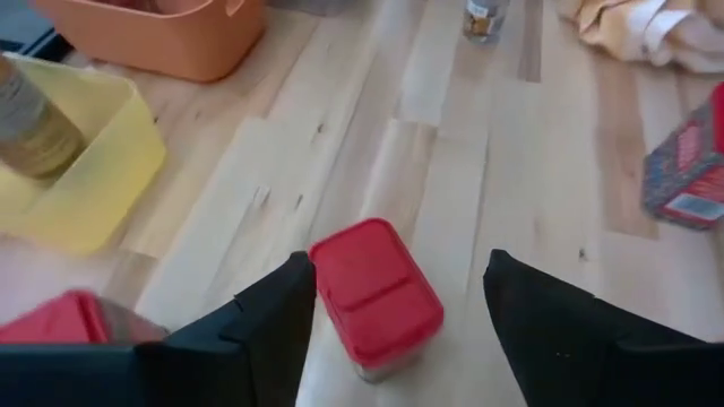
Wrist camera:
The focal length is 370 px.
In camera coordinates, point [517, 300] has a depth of 3 in.
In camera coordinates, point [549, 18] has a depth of 16 in.
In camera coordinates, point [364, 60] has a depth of 15 in.
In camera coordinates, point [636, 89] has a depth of 14 in.
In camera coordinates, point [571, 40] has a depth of 16 in.
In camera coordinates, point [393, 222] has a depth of 11 in.
